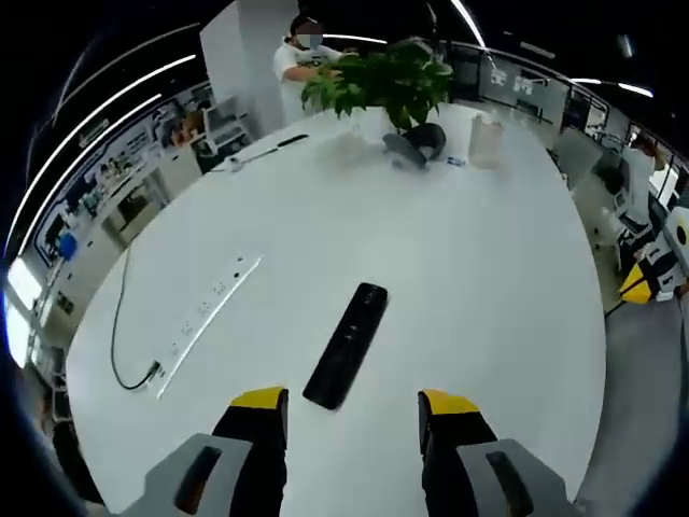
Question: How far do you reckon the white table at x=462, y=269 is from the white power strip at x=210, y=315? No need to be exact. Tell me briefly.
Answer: Around 14 inches.

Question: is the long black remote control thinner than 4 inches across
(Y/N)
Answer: Y

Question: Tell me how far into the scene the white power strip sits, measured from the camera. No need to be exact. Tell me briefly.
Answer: I'd say 11 inches.

